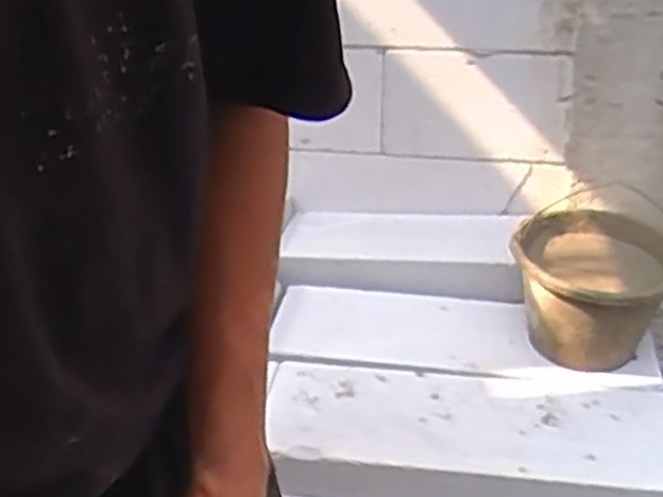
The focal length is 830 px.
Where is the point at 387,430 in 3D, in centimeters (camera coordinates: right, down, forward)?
(7.8, 25.5, 115.9)

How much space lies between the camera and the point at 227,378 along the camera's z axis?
1.501 ft

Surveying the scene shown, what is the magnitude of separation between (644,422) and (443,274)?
1.439 ft

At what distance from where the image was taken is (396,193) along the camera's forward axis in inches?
65.21

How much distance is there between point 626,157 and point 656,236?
268 millimetres

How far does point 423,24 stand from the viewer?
4.956ft

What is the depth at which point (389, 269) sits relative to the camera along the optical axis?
151.3 cm

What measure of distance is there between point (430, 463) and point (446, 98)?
28.25 inches

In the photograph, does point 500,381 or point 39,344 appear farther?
point 500,381

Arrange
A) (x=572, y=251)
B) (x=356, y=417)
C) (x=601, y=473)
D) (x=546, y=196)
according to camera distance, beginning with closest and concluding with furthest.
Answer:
1. (x=601, y=473)
2. (x=356, y=417)
3. (x=572, y=251)
4. (x=546, y=196)

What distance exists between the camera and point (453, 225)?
162.3 centimetres

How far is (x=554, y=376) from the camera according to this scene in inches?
49.66

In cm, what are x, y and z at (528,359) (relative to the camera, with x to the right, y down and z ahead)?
(31.1, 17.5, 130.7)

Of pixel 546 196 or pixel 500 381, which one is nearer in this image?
pixel 500 381

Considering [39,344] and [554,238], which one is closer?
[39,344]

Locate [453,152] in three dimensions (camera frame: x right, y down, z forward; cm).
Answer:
(23.0, -18.2, 156.7)

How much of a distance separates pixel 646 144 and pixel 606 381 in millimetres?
485

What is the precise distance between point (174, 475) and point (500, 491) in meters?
0.69

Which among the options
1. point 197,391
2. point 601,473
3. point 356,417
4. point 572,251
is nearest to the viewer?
point 197,391

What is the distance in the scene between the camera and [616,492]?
3.571 ft

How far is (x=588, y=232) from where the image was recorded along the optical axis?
1.33 m

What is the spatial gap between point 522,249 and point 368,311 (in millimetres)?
310

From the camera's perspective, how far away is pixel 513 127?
1525 mm
